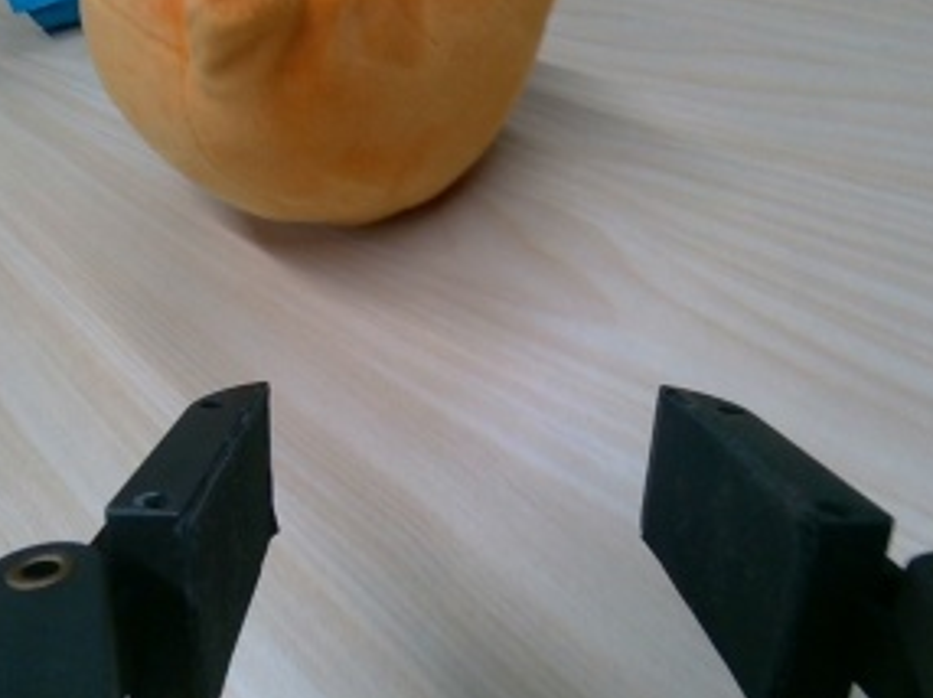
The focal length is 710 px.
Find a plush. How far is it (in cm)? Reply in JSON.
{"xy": [321, 89], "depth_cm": 17.0}
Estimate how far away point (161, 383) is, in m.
0.211
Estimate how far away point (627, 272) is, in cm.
20.1
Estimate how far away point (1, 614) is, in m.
0.060
